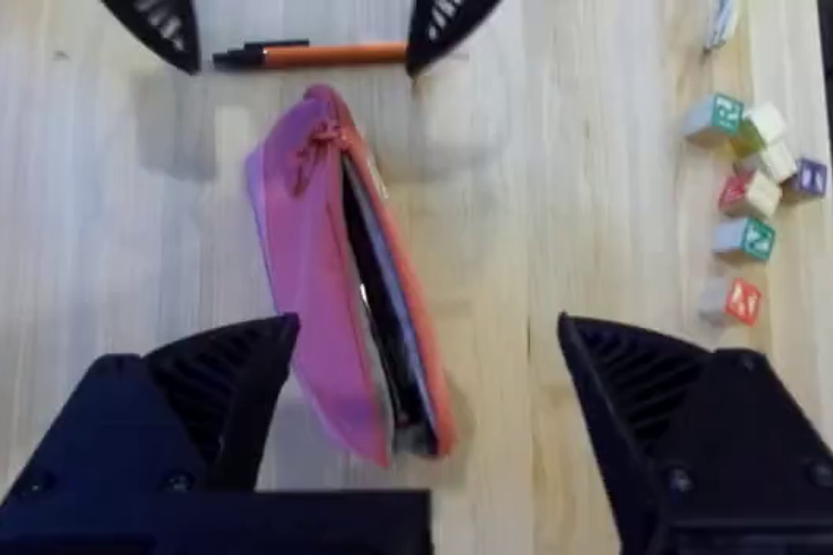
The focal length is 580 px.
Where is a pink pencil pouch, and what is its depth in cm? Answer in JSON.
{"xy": [344, 283], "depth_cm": 30.3}
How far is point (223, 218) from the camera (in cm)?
36.9
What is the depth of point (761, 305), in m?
0.493
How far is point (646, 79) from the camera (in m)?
0.484
